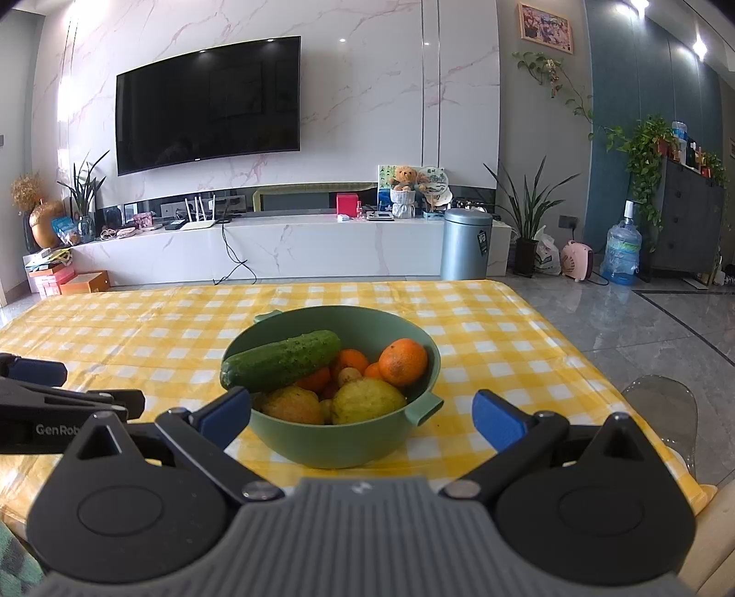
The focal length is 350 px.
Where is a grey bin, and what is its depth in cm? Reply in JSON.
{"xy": [466, 243], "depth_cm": 161.7}
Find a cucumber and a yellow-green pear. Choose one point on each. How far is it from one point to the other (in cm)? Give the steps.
Cucumber: at (280, 360), depth ≈ 27.5 cm
Yellow-green pear: at (368, 400), depth ≈ 28.3 cm
Offset in the image plane ≈ 8.0 cm
Depth offset = 28.3 - 27.5 = 0.8 cm
Distance = sqrt(offset in the image plane^2 + depth offset^2) = sqrt(8.0^2 + 0.8^2) = 8.0 cm
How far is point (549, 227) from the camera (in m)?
2.127
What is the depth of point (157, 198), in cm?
188.4
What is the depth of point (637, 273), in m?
1.845
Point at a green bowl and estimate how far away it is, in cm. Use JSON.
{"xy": [340, 440], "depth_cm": 23.2}
